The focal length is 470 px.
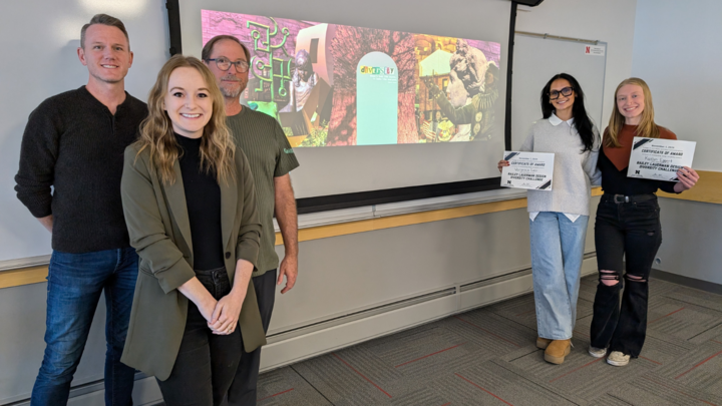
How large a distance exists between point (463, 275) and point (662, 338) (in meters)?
1.32

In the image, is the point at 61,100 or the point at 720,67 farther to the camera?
the point at 720,67

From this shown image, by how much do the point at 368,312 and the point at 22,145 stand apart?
2040 mm

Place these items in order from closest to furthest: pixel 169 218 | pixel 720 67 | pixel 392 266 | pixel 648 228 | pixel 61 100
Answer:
pixel 169 218, pixel 61 100, pixel 648 228, pixel 392 266, pixel 720 67

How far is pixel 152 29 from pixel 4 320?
1.39 m

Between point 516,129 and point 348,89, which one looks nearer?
point 348,89

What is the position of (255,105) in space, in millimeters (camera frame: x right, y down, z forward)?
(-541, -497, 2418)

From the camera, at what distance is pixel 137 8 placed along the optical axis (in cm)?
208

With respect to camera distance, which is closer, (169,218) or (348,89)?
(169,218)

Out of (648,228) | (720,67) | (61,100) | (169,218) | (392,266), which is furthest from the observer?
(720,67)

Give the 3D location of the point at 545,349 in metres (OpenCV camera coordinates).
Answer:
(1.14, 0.90, 2.92)

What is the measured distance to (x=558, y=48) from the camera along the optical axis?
3719 mm

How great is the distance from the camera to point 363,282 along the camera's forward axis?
296 cm

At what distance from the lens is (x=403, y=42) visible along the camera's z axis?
9.45 ft

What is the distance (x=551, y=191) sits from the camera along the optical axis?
9.04 ft

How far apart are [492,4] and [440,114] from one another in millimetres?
874

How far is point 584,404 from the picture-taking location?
7.71 feet

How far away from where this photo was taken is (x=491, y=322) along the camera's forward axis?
3.35 metres

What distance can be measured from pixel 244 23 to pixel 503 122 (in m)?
2.03

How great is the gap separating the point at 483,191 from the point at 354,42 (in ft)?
4.82

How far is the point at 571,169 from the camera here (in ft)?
8.96

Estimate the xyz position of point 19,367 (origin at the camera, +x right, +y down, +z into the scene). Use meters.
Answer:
(-1.45, 0.70, 2.01)

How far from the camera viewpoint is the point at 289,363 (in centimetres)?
273
